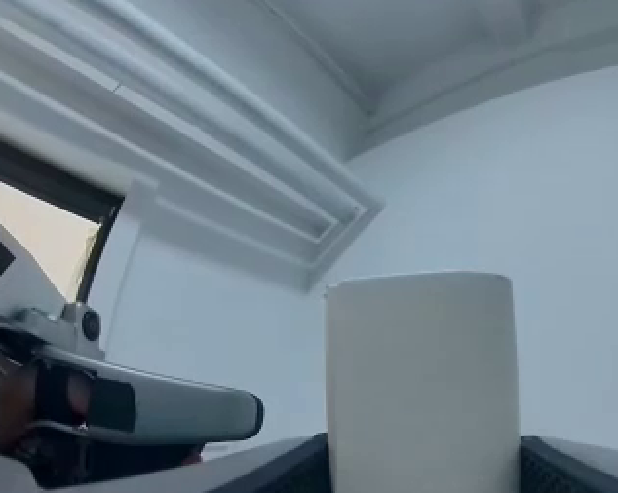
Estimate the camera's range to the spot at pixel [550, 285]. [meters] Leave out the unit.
0.79
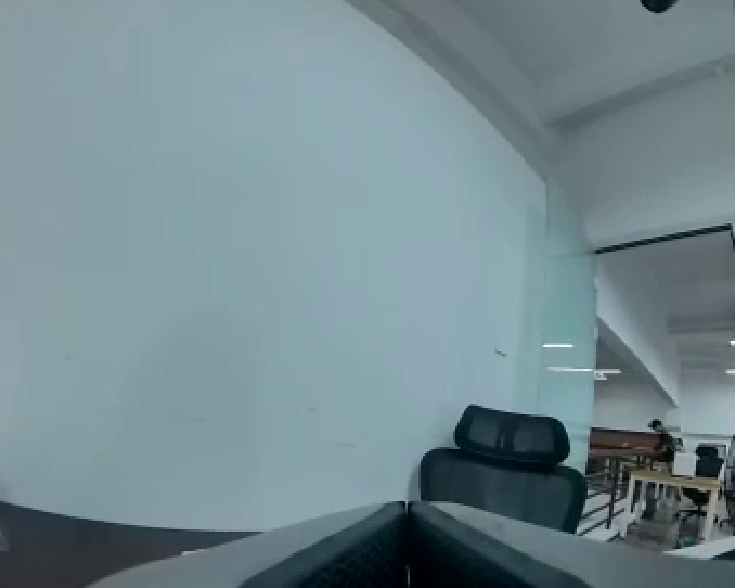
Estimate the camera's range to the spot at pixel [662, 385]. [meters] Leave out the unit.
3.93
